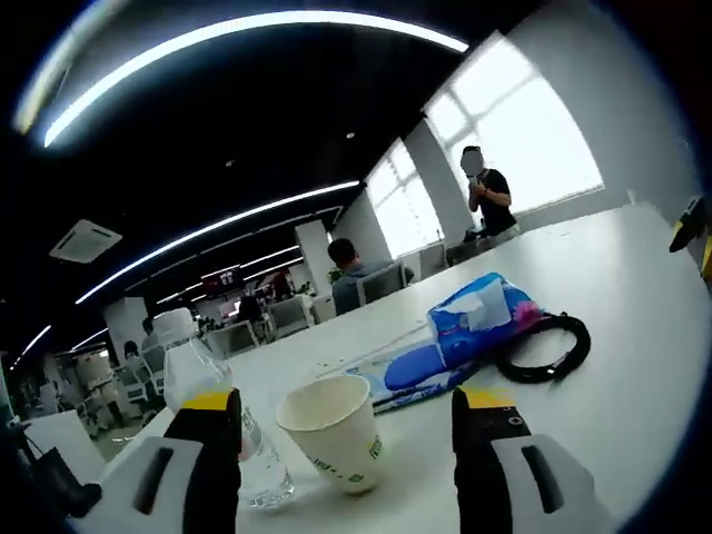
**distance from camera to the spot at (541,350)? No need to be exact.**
It's roughly 0.2 m from the lens.

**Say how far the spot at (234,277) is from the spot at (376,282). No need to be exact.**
It comes to 2.4 m.

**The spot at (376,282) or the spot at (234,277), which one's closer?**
I'd say the spot at (376,282).

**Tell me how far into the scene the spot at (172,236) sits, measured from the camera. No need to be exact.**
Approximately 3.5 m.

